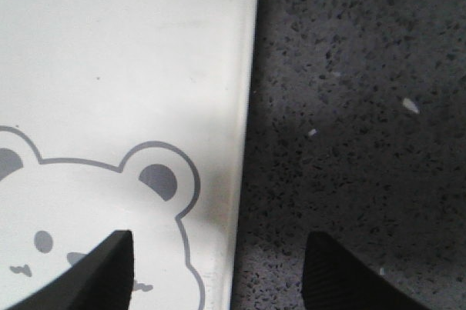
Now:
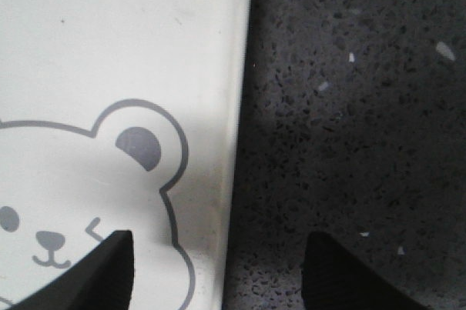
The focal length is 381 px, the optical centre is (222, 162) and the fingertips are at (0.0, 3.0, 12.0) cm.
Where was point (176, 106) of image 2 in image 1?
[190, 147]
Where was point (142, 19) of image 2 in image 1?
[164, 78]
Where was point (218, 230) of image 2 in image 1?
[225, 253]
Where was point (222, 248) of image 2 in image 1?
[229, 268]
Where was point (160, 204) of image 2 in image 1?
[175, 229]
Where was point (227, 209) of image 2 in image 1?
[234, 231]
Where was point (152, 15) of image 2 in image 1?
[172, 74]
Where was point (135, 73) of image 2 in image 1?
[157, 120]
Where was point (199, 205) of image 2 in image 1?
[208, 231]
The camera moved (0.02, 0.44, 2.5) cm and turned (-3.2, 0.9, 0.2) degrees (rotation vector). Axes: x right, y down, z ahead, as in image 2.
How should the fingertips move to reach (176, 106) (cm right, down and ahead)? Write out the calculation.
Same point in image 1: (190, 147)
Lens distortion: small
Corrected for the turn = (190, 147) rotated by (3.2, -0.9, -0.2) degrees = (184, 126)
Parallax in y = 126 - 106 = 20 px
Pixels from centre = 126 - 162 = -36 px
Depth = (focal length * move down - pixels from centre * move ahead) / parallax = (381 * 0.44 - (-36) * 2.5) / 20 = (167.64 - (-90)) / 20 = 257.64 / 20 = 12.9 cm
Right of the camera = (x - centre x) * depth / focal length = (176 - 222) * 12.9 / 381 = -1.6 cm
Down from the camera = (y - centre y) * depth / focal length = (106 - 162) * 12.9 / 381 = -1.9 cm
Offset = (right, down, depth) - fingertips = (-1.6, -1.9, 12.9) - (0.0, 3.0, 12.0) = (-1.6, -4.9, 0.9) cm
Between the fingers? no
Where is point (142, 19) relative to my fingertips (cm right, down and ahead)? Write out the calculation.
Same point in image 1: (164, 78)
Lens distortion: small
Corrected for the turn = (164, 78) rotated by (3.2, -0.9, -0.2) degrees = (157, 55)
Parallax in y = 55 - 19 = 36 px
Pixels from centre = 55 - 162 = -107 px
Depth = (focal length * move down - pixels from centre * move ahead) / parallax = (381 * 0.44 - (-107) * 2.5) / 36 = (167.64 - (-267.5)) / 36 = 435.14 / 36 = 12.1 cm
Right of the camera = (x - centre x) * depth / focal length = (142 - 222) * 12.1 / 381 = -2.5 cm
Down from the camera = (y - centre y) * depth / focal length = (19 - 162) * 12.1 / 381 = -4.5 cm
Offset = (right, down, depth) - fingertips = (-2.5, -4.5, 12.1) - (0.0, 3.0, 12.0) = (-2.5, -7.5, 0.1) cm
Between the fingers? no
